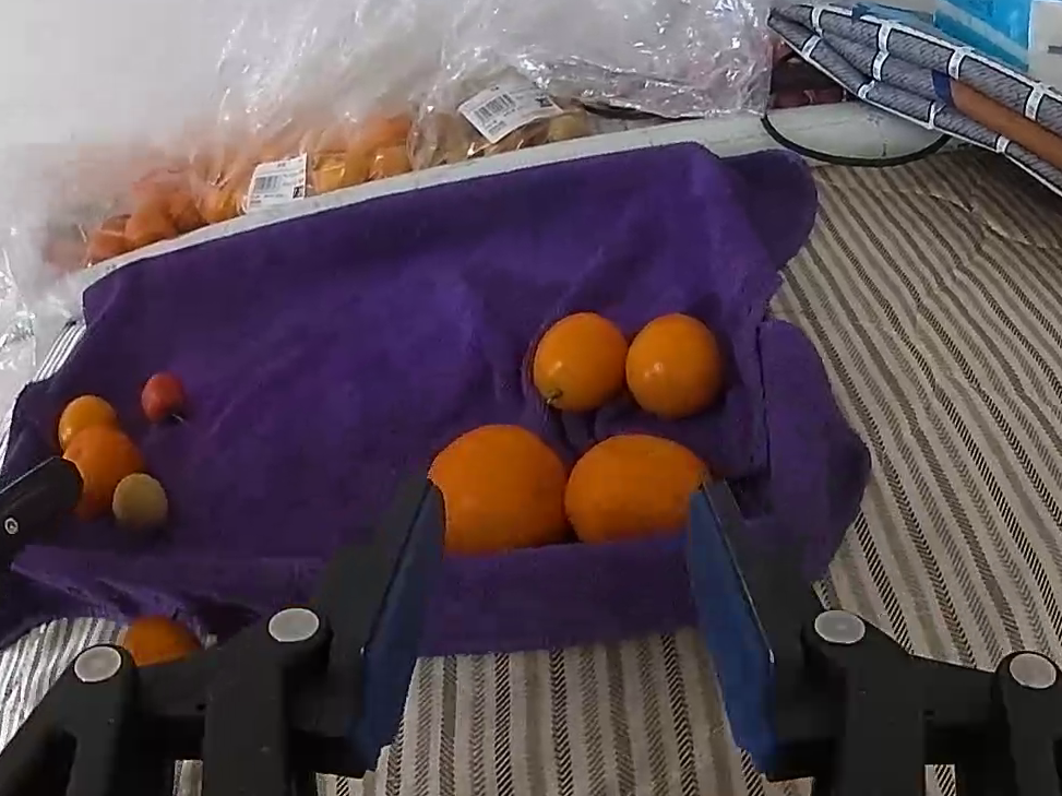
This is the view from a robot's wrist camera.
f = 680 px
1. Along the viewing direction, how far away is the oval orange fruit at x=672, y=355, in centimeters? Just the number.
21.1
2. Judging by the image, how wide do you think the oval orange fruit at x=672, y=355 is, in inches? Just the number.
1.2
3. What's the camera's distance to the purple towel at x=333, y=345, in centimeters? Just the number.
29.4
